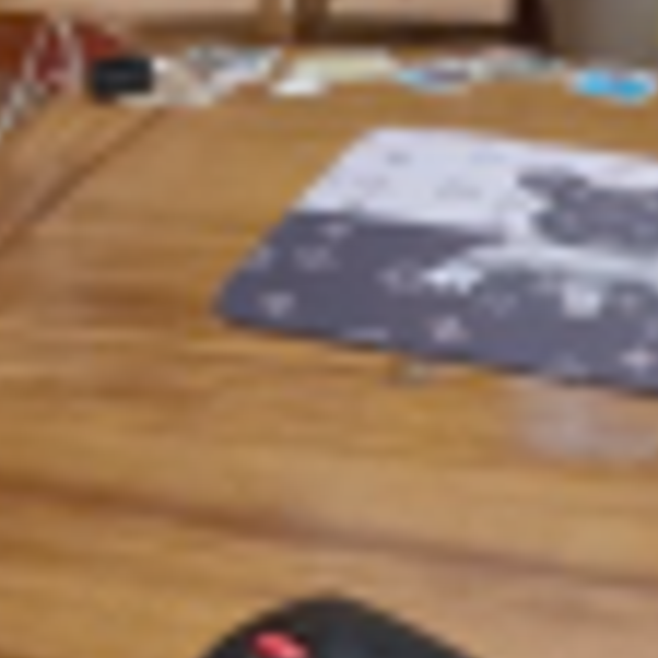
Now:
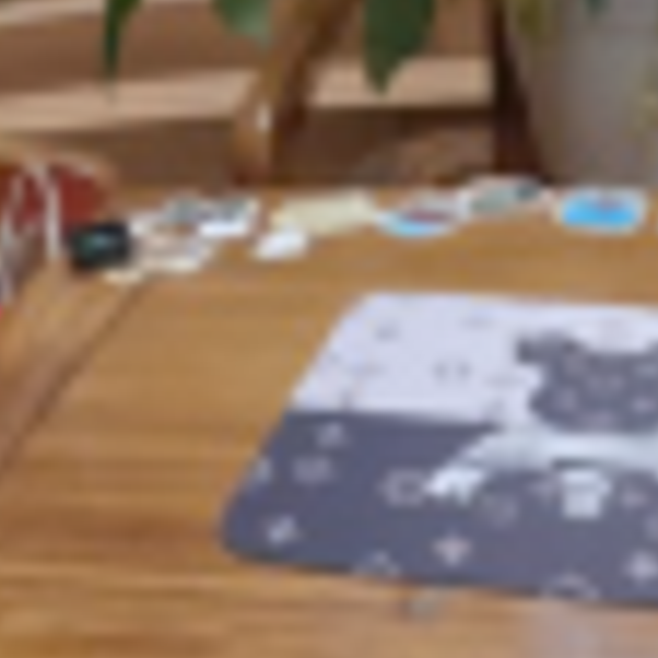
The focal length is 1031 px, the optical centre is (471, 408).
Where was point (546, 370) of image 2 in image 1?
[550, 197]
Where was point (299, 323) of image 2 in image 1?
[311, 146]
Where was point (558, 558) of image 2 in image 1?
[553, 345]
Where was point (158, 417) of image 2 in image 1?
[164, 212]
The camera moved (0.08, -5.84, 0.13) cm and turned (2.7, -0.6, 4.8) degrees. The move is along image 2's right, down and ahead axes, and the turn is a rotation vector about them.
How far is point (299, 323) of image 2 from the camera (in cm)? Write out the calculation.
In image 1: (311, 146)
Lens distortion: too large to triangulate
Depth ≈ 50.7 cm
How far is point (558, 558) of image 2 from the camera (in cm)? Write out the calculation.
In image 1: (553, 345)
Lens distortion: small
Without the rotation = (553, 345) rotated by (-2.7, 0.6, -4.8) degrees = (560, 386)
Disparity in y = 386 - 558 = -172 px
Pixels from centre = 386 - 408 = -22 px
Depth = (focal length * move down - pixels from centre * move ahead) / disparity = (1031 * (-5.84) - (-22) * 0.13) / (-172) = (-6021.04 - (-2.86)) / (-172) = -6018.18 / (-172) = 35.0 cm
